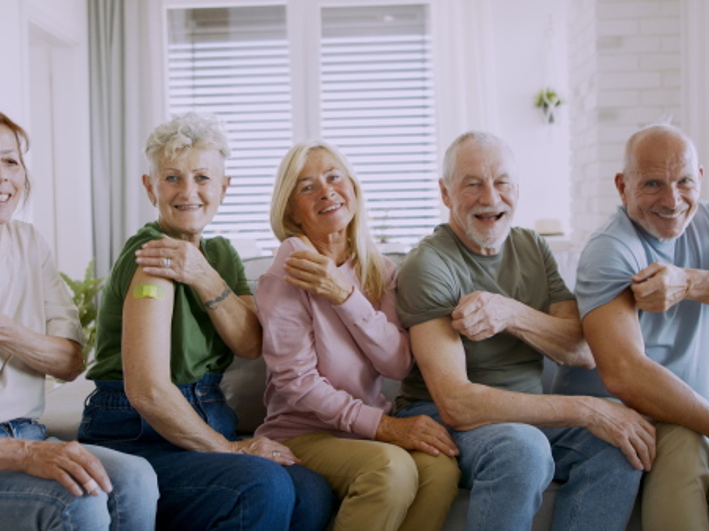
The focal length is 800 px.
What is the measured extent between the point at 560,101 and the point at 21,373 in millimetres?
5175

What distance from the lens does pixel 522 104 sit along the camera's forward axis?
6171 millimetres

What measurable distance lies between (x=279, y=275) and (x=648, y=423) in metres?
0.88

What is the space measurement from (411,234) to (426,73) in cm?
121

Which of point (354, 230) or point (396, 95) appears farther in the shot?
point (396, 95)

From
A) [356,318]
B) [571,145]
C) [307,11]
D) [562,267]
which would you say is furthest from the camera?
[307,11]

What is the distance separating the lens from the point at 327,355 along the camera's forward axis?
1.82 meters

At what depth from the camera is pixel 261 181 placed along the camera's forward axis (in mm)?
5935

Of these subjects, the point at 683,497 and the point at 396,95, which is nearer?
the point at 683,497

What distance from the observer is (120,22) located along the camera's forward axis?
5.77 metres

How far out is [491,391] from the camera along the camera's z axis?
176cm

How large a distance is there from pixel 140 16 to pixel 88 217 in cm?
153

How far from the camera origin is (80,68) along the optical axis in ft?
18.3

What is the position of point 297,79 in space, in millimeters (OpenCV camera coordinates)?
(-420, -1382, 5912)

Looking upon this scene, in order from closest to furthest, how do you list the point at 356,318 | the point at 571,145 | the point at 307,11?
the point at 356,318 < the point at 571,145 < the point at 307,11

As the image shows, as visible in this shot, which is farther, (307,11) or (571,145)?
(307,11)

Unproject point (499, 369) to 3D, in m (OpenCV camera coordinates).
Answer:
(0.35, 0.25, 1.93)

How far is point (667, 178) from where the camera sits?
1921mm

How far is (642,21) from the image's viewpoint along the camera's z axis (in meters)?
4.00

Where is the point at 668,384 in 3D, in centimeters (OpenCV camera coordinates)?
(68, 26, 175)

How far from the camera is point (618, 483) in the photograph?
5.48 feet

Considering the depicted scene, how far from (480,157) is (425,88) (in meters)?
4.11

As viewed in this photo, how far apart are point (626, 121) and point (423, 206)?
2.12 m
